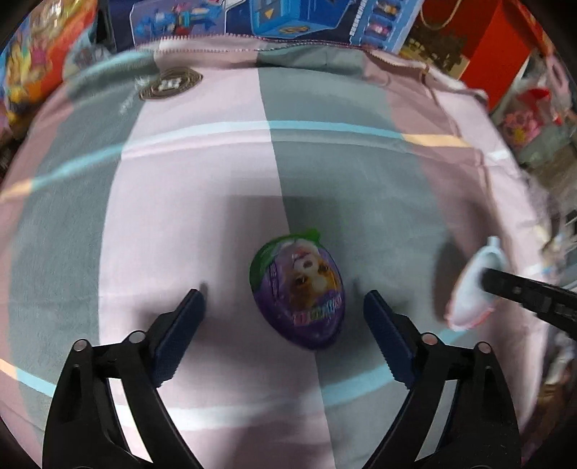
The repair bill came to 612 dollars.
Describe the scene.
A gripper with two dark, rounded fingertips is held over a surface covered in a checked cloth with pale and grey-green areas and thin coloured stripes. A small rounded item lies near the middle, and part of another gripper holding something whitish shows at the right. Colourful, blurry items sit along the top edge.
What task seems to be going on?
Picking up a small toy-like item
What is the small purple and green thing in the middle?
An egg-shaped toy shell
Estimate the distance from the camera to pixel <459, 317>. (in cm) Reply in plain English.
I'd say 11.4 centimetres.
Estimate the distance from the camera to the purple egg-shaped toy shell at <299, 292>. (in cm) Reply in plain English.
The camera is 10.5 centimetres from the purple egg-shaped toy shell at <299, 292>.
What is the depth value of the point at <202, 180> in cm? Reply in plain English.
The point at <202, 180> sits about 14.9 centimetres away.
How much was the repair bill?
The repair bill was 612 dollars.
